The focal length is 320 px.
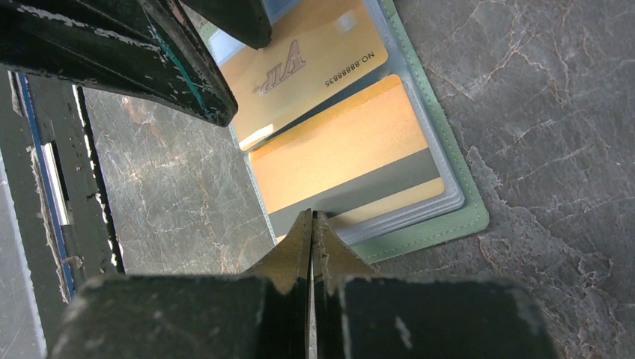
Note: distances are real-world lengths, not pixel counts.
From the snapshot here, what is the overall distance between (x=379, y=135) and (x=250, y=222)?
0.09 metres

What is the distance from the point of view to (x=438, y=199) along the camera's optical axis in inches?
5.13

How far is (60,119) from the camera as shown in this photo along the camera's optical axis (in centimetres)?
25.7

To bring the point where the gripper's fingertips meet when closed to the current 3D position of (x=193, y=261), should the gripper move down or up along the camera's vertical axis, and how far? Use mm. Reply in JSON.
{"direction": "down", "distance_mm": 36}

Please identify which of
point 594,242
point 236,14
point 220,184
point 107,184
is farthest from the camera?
point 107,184

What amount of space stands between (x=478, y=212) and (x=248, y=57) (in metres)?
0.14

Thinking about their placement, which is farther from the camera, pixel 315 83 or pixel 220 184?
pixel 220 184

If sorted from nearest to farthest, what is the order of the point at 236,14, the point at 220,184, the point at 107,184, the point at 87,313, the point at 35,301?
the point at 87,313, the point at 236,14, the point at 220,184, the point at 107,184, the point at 35,301

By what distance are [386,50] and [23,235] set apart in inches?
13.47

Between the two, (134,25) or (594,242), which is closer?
(134,25)

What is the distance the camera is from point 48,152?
265mm

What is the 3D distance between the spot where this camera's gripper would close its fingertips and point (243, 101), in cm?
7.5

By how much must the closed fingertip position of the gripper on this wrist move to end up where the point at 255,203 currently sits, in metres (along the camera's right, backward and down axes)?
(-0.033, -0.038, -0.004)

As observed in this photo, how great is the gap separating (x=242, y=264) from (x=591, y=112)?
0.18 meters

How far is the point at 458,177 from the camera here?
5.57 inches

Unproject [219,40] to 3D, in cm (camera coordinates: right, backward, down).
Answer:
(-5.5, -18.4, -8.1)

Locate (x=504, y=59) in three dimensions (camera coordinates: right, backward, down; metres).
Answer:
(0.078, -0.133, -0.050)

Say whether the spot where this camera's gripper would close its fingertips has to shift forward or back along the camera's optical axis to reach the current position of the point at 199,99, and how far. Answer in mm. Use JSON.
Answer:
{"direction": "back", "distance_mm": 31}

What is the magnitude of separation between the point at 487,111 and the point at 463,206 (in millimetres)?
42

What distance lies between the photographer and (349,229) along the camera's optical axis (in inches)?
5.83

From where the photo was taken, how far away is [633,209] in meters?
0.12

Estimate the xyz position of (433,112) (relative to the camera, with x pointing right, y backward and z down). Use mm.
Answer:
(52, -144, -30)

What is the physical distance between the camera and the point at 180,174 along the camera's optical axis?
0.21 metres

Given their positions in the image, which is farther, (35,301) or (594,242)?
(35,301)

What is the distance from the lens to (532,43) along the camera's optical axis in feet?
0.42

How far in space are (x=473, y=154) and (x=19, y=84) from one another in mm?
349

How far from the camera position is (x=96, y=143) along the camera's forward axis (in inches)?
9.52
